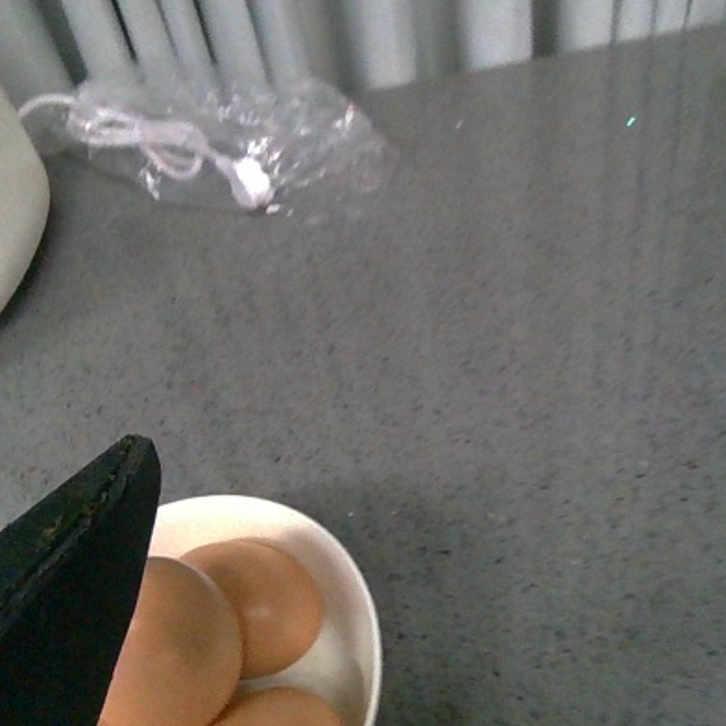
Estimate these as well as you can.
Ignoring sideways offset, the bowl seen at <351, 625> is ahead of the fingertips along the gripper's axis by 7 centimetres.
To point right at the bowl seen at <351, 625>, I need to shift 2 centimetres to the left and 13 centimetres down.
